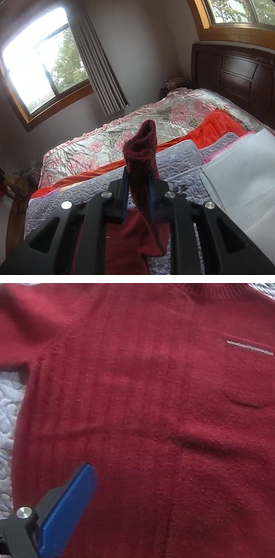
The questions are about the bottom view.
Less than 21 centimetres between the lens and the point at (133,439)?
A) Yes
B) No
B
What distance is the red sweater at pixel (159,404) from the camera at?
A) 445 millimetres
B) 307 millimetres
B
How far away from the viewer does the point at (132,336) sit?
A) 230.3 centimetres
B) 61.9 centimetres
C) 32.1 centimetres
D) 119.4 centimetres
C
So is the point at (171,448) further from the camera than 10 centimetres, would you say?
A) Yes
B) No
A
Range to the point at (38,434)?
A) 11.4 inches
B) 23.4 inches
A
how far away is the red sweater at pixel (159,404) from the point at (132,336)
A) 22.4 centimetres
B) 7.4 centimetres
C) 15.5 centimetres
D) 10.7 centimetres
D
